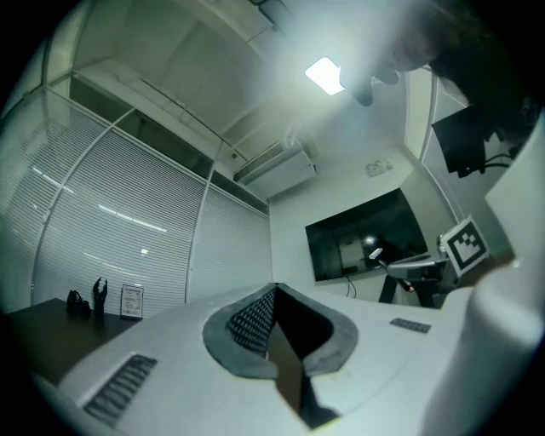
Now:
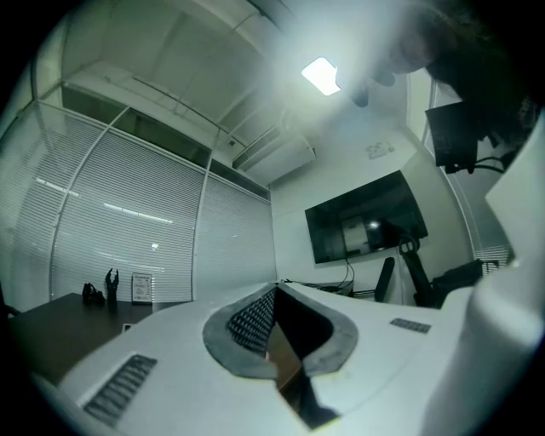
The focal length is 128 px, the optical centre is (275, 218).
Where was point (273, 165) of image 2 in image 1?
[274, 180]
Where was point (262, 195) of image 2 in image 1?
[261, 209]
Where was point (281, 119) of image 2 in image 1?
[286, 135]
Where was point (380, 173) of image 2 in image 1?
[378, 190]
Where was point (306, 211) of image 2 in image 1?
[307, 227]
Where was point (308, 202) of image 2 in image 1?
[308, 218]
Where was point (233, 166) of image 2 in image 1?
[234, 179]
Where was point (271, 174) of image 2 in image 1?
[271, 189]
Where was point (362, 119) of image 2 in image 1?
[361, 138]
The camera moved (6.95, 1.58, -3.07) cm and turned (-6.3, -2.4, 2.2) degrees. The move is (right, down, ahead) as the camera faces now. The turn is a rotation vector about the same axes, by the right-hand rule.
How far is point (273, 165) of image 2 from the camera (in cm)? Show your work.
Same point in image 1: (274, 180)
Lens distortion: small
With the camera's turn undone = (274, 180) rotated by (6.3, 2.4, -2.2) degrees = (278, 164)
Disparity in x = 278 - 273 = 5 px, too small to triangulate
Depth ≈ 204.7 cm
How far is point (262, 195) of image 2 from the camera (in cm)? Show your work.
Same point in image 1: (261, 209)
Lens distortion: small
With the camera's turn undone = (261, 209) rotated by (6.3, 2.4, -2.2) degrees = (266, 195)
Disparity in x = 266 - 262 = 4 px, too small to triangulate
Depth ≈ 239.0 cm
